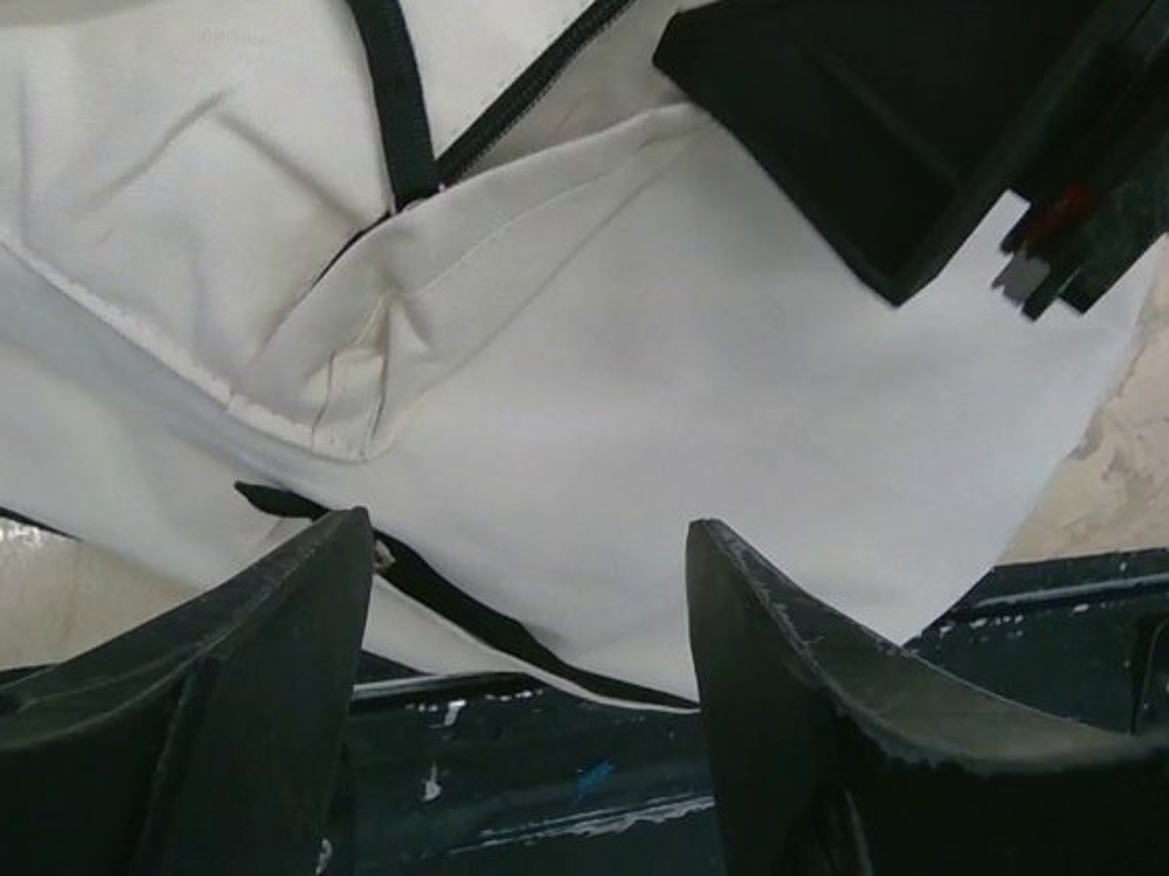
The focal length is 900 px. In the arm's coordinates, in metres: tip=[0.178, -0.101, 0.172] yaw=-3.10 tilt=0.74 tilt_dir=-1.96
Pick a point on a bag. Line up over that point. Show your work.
Bag: pixel (679, 356)
Going straight down, the gripper lands at: (428, 427)
Gap right in the image ≈ 0.067 m
Gap up in the image ≈ 0.014 m
Image right, in the arm's axes = (cos(yaw), sin(yaw)) = (cos(-3.10), sin(-3.10)) = (-0.999, -0.042)
Image up, in the arm's axes = (-sin(yaw), cos(yaw)) = (0.042, -0.999)
Move = gap right × image right + gap up × image up = 0.067 × (-0.999, -0.042) + 0.014 × (0.042, -0.999) = (-0.066, -0.017) m
Target = tip + move = (0.178, -0.101) + (-0.066, -0.017) = (0.112, -0.118) m
Distance to move = √((-0.066)² + (-0.017)²) = 0.068 m
Lined up already (within 0.02 m)? 0.068 ≥ 0.02, so no
